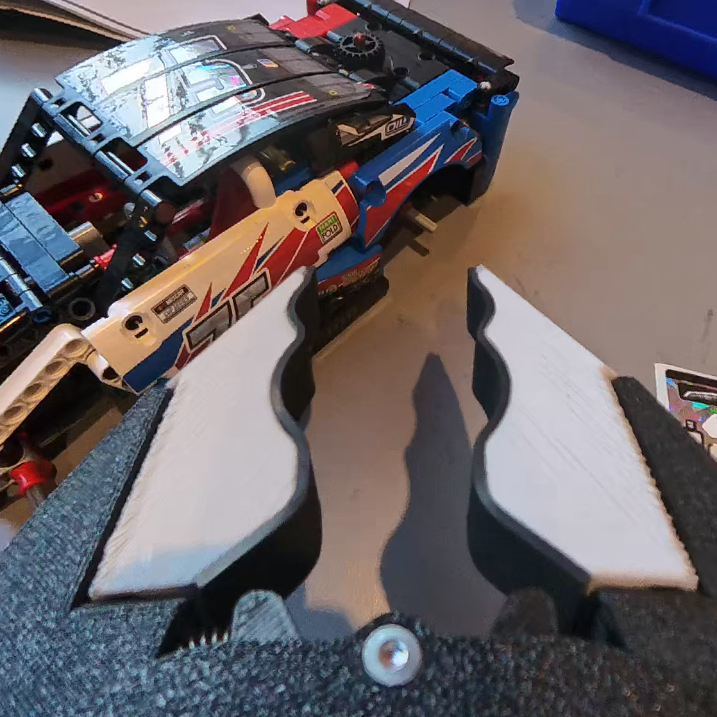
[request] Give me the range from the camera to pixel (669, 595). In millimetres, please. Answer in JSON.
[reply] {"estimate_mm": 61}
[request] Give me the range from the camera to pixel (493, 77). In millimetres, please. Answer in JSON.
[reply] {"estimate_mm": 202}
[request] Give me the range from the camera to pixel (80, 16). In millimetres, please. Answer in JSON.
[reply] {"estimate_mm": 285}
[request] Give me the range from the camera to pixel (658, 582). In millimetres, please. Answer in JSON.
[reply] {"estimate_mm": 62}
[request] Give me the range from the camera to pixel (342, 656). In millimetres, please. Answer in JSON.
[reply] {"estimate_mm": 54}
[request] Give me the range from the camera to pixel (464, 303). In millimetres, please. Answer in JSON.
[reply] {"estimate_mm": 209}
